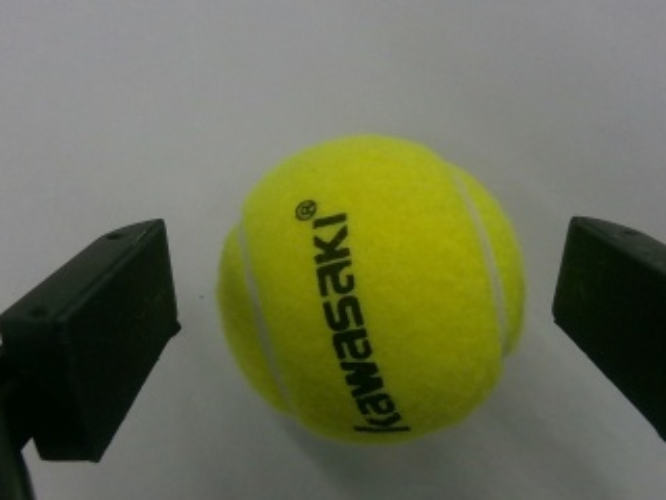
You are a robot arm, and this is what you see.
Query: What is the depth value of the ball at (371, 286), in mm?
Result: Close to 75 mm.
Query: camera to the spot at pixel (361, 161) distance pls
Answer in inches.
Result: Estimated at 3.3 in.
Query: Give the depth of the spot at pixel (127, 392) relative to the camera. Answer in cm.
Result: It's 7.8 cm away.
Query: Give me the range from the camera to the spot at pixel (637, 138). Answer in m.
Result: 0.144 m.
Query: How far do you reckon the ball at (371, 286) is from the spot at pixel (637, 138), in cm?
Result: About 12.1 cm apart.
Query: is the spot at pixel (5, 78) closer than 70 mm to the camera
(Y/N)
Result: N
